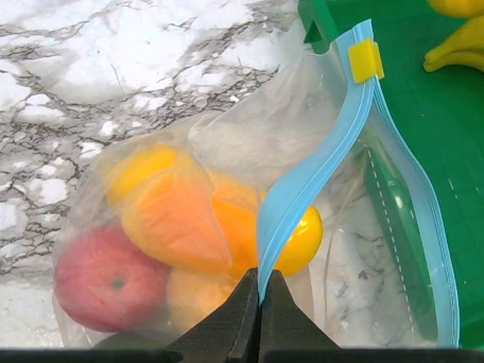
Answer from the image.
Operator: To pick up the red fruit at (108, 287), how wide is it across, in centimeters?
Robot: Around 7.2 cm across.
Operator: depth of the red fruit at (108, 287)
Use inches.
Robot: Depth: 10.2 in.
